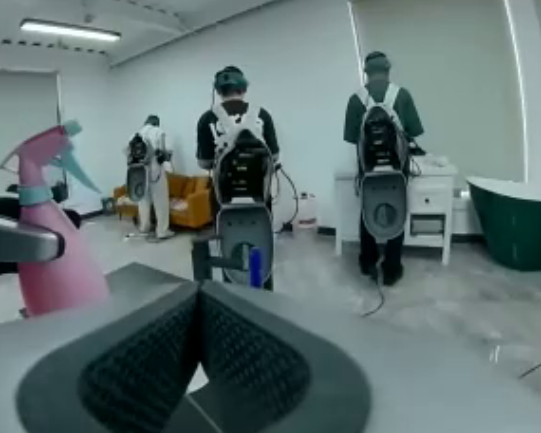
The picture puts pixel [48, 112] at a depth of 3.3 m.
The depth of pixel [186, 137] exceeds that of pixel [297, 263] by 1.1 m.
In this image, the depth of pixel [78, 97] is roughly 3.6 m.
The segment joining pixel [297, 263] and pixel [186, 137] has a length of 2.3 m.
